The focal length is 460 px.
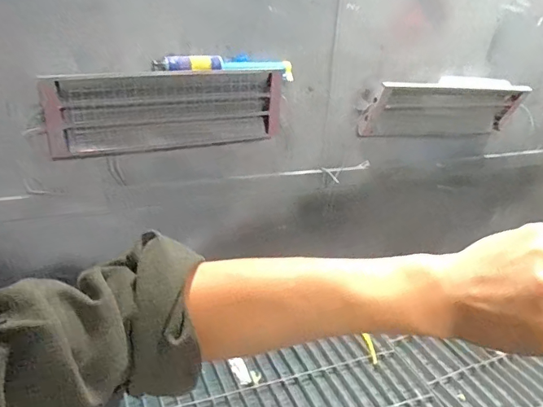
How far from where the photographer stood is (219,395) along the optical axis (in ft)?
4.239

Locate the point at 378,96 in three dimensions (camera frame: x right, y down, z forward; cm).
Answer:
(34.4, -34.6, 149.8)

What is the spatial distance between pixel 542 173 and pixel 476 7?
2.713 ft

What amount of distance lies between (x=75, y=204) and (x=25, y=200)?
0.406 feet

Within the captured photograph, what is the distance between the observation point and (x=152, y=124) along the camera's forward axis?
49.13 inches

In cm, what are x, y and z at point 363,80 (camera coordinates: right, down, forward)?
(29.6, -39.7, 149.4)

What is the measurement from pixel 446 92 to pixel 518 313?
1465 millimetres

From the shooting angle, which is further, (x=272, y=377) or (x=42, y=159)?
(x=272, y=377)

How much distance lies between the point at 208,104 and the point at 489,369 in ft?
3.854

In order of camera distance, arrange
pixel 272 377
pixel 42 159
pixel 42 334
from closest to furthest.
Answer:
pixel 42 334, pixel 42 159, pixel 272 377

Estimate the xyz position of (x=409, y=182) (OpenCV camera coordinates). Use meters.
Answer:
(0.519, -0.078, 1.751)

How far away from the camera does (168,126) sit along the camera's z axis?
4.166ft

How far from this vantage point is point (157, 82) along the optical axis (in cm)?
118.2

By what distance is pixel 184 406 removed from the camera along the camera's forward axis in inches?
49.03

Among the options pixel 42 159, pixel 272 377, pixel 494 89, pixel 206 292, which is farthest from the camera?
pixel 494 89

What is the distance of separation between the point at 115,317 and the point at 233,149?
113.9 centimetres

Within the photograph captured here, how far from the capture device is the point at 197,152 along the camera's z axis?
1360 millimetres

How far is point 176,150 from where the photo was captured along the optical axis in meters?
1.325

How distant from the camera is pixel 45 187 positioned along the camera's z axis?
49.20 inches

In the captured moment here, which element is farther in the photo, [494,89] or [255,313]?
[494,89]

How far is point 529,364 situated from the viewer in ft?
4.782

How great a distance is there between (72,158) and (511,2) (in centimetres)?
156.4

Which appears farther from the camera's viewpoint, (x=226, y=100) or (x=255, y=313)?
(x=226, y=100)
